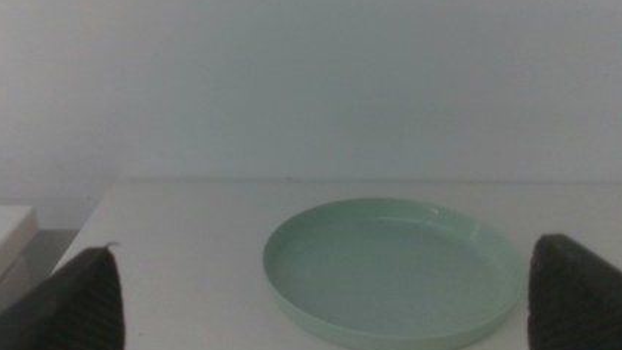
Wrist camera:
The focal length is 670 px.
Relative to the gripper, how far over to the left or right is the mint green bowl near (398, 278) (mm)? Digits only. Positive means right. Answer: 66
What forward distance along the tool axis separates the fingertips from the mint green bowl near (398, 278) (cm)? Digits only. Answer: 31.9
